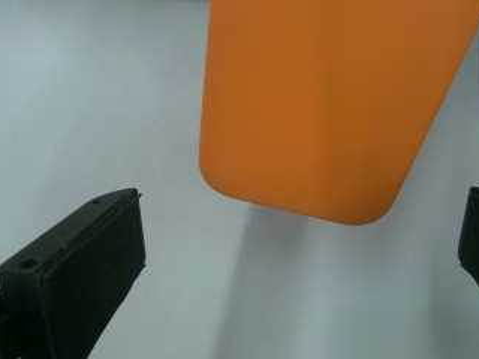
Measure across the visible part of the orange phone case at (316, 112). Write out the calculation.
Actual size: about 7.2 cm
Edge pixels: (202, 112), (436, 112)
Size in pixels = 436 - 202 = 234 px
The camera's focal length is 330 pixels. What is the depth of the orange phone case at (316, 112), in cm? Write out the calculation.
Depth = focal length * actual size / size in pixels = 330 * 7.2 / 234 = 10.2 cm
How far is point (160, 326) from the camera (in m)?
0.155
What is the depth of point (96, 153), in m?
0.196
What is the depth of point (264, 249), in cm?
16.7
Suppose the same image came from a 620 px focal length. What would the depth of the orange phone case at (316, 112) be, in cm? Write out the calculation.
Depth = focal length * actual size / size in pixels = 620 * 7.2 / 234 = 19.1 cm
